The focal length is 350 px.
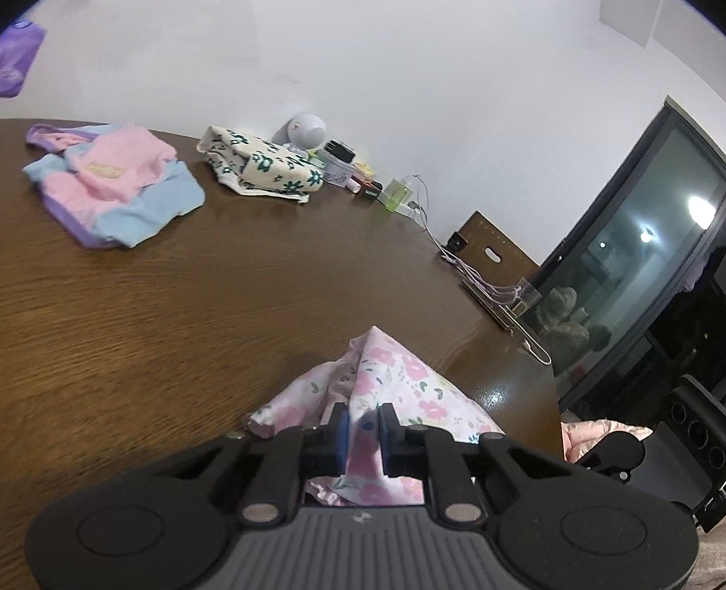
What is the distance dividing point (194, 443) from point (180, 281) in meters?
0.129

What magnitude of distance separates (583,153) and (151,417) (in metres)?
1.865

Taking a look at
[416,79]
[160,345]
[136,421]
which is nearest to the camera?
[136,421]

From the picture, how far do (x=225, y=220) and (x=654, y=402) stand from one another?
2.989 meters

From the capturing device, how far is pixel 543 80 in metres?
1.201

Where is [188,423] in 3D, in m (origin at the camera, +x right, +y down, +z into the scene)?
(-0.087, 0.062, 0.146)

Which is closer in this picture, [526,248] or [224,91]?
[224,91]

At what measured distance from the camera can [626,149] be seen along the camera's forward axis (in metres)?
1.271

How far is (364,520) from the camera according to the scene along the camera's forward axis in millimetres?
53

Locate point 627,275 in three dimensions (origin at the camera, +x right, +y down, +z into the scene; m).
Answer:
(1.631, -0.171, 1.672)

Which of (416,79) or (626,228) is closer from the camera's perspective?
(416,79)

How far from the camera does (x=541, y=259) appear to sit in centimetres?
164.3

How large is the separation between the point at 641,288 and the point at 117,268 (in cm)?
241.1

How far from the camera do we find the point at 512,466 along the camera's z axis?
0.239ft

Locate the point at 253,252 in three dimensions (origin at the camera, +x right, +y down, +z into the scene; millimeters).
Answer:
(-107, -43, 324)

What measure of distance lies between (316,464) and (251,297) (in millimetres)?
194

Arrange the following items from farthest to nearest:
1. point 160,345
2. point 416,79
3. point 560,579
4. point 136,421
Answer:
point 416,79
point 160,345
point 136,421
point 560,579

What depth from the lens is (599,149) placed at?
1.314m

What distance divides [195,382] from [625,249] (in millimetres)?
2199

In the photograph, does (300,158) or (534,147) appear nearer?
(300,158)

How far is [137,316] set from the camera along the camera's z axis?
176 millimetres

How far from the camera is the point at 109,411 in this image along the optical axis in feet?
0.400

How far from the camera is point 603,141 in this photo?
1.287 m
